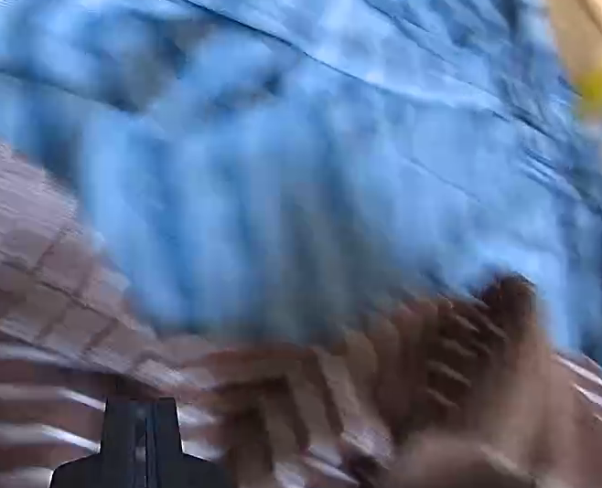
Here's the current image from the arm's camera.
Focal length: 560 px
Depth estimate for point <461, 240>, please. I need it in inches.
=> 16.2 in
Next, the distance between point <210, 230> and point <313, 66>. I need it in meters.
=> 0.137 m
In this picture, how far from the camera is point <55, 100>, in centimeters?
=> 22.0 cm
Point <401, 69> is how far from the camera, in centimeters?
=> 39.7 cm
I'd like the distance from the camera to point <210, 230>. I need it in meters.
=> 0.262 m
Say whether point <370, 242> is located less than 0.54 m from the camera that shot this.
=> yes
